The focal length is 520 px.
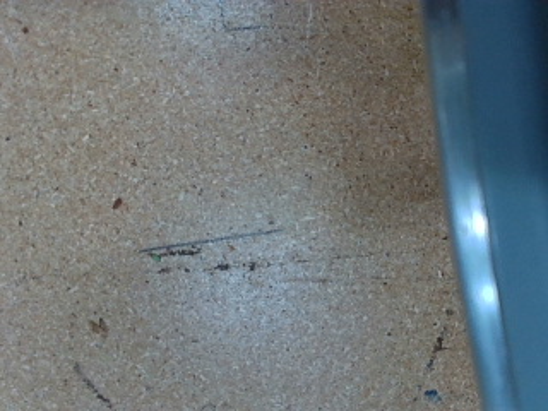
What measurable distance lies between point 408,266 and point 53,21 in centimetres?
17.8

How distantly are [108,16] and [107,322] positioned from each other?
0.418ft

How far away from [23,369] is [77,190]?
0.080 meters

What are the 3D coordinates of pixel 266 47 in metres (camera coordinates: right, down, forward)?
(-0.007, -0.064, 0.216)

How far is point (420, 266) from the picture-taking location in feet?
0.724

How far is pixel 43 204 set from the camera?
0.220 meters

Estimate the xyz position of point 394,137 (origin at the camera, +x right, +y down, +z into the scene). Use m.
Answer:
(0.047, -0.027, 0.218)

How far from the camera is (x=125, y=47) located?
0.710 ft

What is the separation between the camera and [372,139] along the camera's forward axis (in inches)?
8.58

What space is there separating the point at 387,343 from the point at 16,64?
0.634 feet

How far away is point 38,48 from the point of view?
0.217 m

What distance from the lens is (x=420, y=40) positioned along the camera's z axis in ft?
0.707

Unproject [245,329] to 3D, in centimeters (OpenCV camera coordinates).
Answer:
(-1.5, 5.4, 22.3)

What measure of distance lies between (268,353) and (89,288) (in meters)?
0.080

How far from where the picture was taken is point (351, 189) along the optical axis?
21.9 centimetres

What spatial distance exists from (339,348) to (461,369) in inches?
2.05

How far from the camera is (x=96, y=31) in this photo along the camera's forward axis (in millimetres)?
216

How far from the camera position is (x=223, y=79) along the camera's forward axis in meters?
0.217
